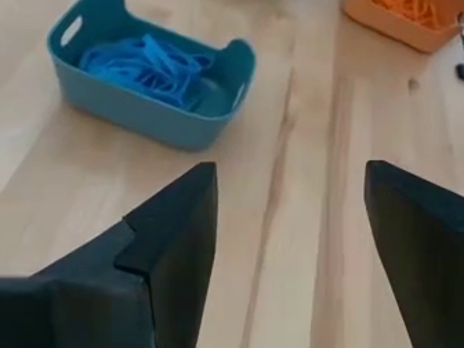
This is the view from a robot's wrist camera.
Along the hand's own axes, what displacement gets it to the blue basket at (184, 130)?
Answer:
Left: 0.060 metres, then down: 0.079 metres, then forward: 0.224 metres
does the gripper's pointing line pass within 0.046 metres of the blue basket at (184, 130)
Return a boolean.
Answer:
False
